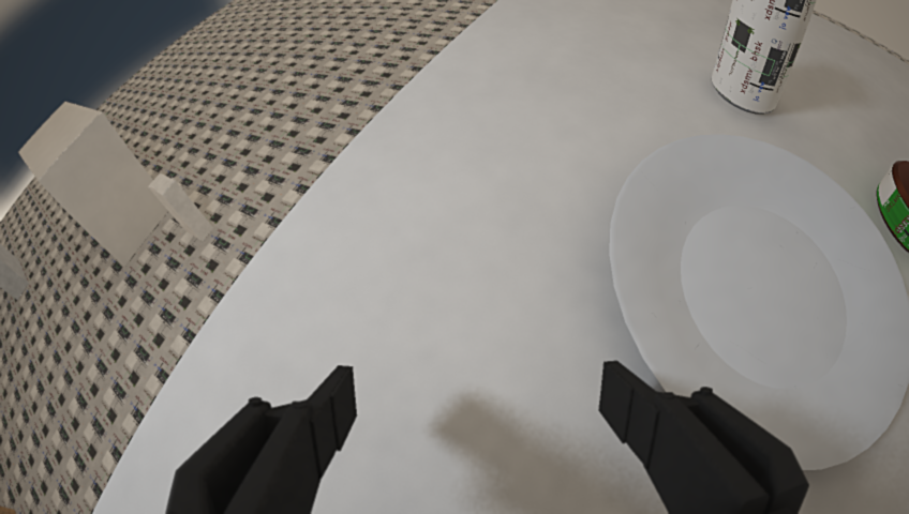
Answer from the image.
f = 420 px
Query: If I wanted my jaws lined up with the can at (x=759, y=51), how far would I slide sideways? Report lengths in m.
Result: That's 0.224m to the right.
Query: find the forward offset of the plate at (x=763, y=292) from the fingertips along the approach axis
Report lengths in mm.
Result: 36mm forward.
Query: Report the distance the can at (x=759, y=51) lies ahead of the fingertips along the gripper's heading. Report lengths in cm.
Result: The can at (x=759, y=51): 9.6cm.
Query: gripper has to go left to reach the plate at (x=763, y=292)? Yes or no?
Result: no
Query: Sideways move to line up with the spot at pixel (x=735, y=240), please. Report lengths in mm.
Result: Approximately 159mm to the right.
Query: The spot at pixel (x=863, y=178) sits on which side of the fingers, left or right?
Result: From what I can see, right.
